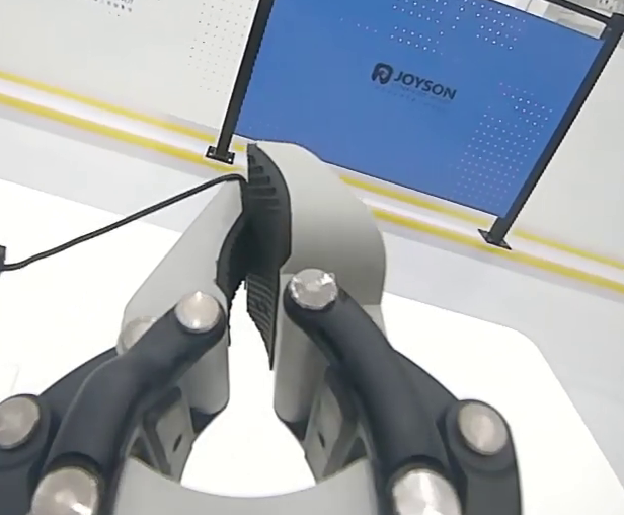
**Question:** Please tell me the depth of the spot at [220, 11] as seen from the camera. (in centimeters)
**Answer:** 187 cm

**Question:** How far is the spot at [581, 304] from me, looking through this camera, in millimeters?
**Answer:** 2336 mm

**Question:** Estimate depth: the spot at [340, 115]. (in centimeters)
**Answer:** 218 cm

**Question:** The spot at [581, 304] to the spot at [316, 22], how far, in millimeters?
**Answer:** 1699 mm

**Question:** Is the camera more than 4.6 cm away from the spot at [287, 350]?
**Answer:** yes

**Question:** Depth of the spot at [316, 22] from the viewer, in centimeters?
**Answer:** 193 cm

